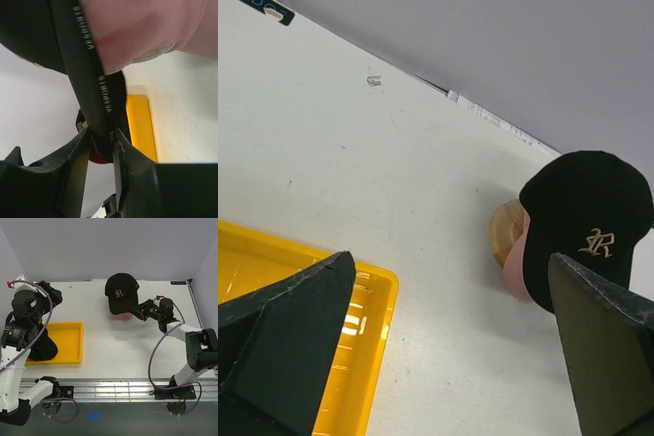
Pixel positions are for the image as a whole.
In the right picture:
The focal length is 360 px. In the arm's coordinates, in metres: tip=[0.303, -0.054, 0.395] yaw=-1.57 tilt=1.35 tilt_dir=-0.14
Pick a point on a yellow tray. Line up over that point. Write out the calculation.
Yellow tray: pixel (364, 313)
Going straight down, the gripper lands at: (300, 340)
Offset right in the picture ~ 0.076 m
Offset up in the picture ~ 0.039 m
Picture right, in the arm's axes = (cos(yaw), sin(yaw)) = (cos(-1.57), sin(-1.57)) = (0.001, -1.000)
Picture up, in the arm's axes = (-sin(yaw), cos(yaw)) = (1.000, 0.001)
Move = offset right * picture right + offset up * picture up = 0.076 * (0.001, -1.000) + 0.039 * (1.000, 0.001) = (0.039, -0.076) m
Target = tip + move = (0.303, -0.054) + (0.039, -0.076) = (0.342, -0.130) m
Distance to move = sqrt(0.039**2 + (-0.076)**2) = 0.085 m
Already lined up (within 0.02 m)? 0.085 >= 0.02, so no
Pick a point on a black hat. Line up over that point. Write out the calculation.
Black hat: pixel (587, 222)
Going straight down, the gripper lands at: (300, 340)
Offset right in the picture ~ 0.300 m
Offset up in the picture ~ 0.151 m
Picture right, in the arm's axes = (cos(yaw), sin(yaw)) = (cos(-1.57), sin(-1.57)) = (0.001, -1.000)
Picture up, in the arm's axes = (-sin(yaw), cos(yaw)) = (1.000, 0.001)
Move = offset right * picture right + offset up * picture up = 0.300 * (0.001, -1.000) + 0.151 * (1.000, 0.001) = (0.151, -0.300) m
Target = tip + move = (0.303, -0.054) + (0.151, -0.300) = (0.454, -0.354) m
Distance to move = sqrt(0.151**2 + (-0.300)**2) = 0.336 m
Already lined up (within 0.02 m)? 0.336 >= 0.02, so no
